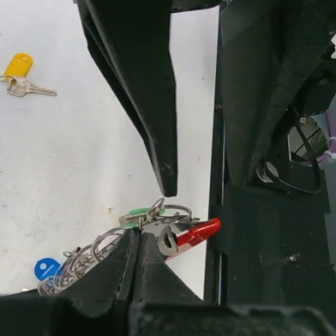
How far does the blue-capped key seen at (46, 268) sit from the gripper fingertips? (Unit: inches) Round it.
7 inches.
